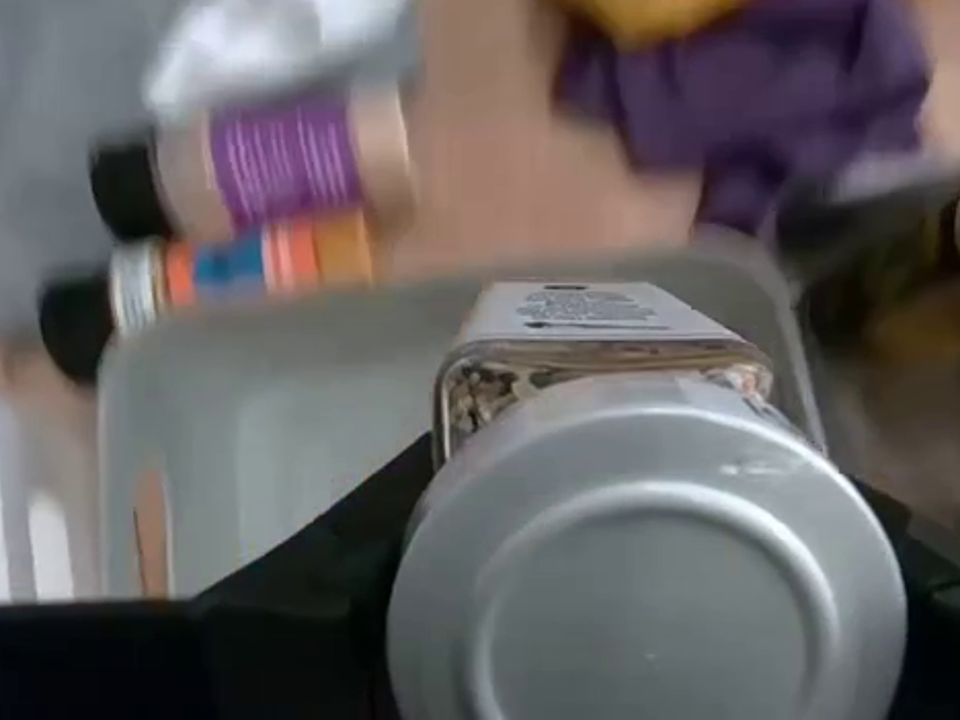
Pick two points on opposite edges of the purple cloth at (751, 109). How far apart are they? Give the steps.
True span ≈ 11.9 cm
Endpoints: (623, 139), (927, 70)
Apparent span = √((927 − 623)² + (139 − 70)²) = 312 px
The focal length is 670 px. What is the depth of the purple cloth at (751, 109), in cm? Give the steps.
Depth = focal length × true span ÷ apparent span = 670 × 11.9 ÷ 312 = 25.6 cm
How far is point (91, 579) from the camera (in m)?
0.186
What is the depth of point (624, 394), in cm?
6.2
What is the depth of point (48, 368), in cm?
26.0
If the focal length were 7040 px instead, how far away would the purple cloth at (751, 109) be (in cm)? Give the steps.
Depth = focal length × true span ÷ apparent span = 7040 × 11.9 ÷ 312 = 268.5 cm
